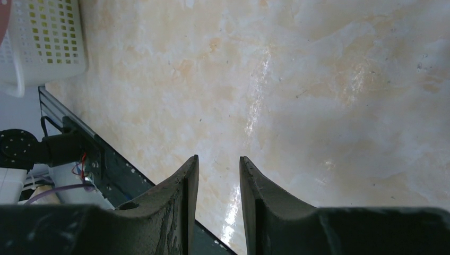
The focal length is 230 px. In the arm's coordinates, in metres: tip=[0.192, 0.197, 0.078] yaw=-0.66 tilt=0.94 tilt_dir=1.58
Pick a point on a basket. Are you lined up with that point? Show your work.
Basket: at (41, 48)
Going straight down, the gripper lands at: (270, 142)
Offset right in the picture ≈ -0.333 m
Offset up in the picture ≈ 0.101 m
Picture right, in the arm's axes = (cos(yaw), sin(yaw)) = (cos(-0.66), sin(-0.66)) = (0.790, -0.613)
Picture up, in the arm's axes = (-sin(yaw), cos(yaw)) = (0.613, 0.790)
Move = offset right × picture right + offset up × picture up = -0.333 × (0.790, -0.613) + 0.101 × (0.613, 0.790) = (-0.201, 0.284) m
Target = tip + move = (0.192, 0.197) + (-0.201, 0.284) = (-0.009, 0.481) m
Distance to move = √((-0.201)² + 0.284²) = 0.348 m
Lined up (within 0.02 m)? 0.348 ≥ 0.02, so no
